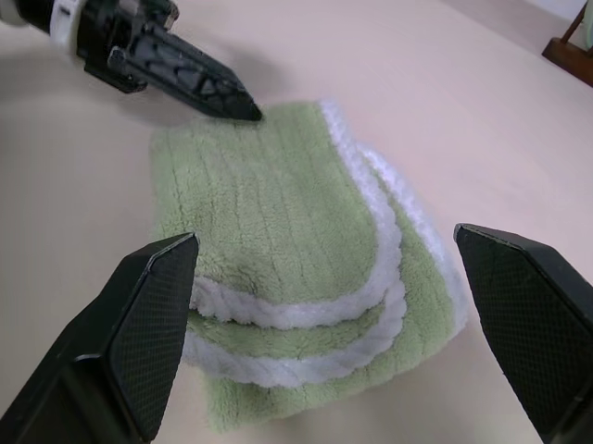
depth of the surface at column 184, row 143 - 190 mm
the surface at column 560, row 417 depth estimate - 63 mm
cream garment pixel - cream garment not found
